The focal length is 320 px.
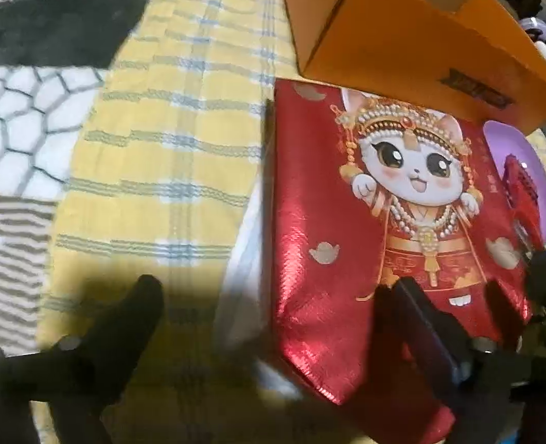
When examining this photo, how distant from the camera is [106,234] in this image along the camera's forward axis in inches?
5.19

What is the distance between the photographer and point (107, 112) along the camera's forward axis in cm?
15.2

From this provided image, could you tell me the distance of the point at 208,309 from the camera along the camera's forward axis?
134mm

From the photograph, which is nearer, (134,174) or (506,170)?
(134,174)

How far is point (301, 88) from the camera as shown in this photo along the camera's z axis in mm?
152

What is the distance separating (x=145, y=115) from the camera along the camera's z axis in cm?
15.8

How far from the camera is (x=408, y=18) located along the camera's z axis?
0.147m

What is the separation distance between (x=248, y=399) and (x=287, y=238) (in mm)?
74

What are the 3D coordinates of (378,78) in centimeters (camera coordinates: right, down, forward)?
(7.5, -10.0, 19.9)

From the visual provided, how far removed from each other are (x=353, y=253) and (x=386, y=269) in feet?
0.058

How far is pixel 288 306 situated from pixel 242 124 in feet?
0.351

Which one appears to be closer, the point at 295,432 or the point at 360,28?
the point at 295,432

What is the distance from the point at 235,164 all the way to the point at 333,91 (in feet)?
0.213

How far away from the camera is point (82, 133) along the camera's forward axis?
144 mm

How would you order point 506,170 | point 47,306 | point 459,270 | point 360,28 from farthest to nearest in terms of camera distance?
point 506,170 > point 360,28 > point 459,270 > point 47,306

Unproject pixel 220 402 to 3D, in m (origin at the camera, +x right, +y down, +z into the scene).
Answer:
(-0.022, 0.078, 0.120)

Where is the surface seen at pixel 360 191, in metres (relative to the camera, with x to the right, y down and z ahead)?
(0.040, -0.013, 0.140)

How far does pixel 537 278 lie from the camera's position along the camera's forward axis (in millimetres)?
110

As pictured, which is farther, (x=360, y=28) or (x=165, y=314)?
(x=360, y=28)

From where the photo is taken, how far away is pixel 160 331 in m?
0.125

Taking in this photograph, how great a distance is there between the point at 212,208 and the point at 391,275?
0.089 meters

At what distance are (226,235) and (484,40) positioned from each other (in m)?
0.207

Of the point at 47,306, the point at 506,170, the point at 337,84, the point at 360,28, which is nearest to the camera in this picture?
the point at 47,306
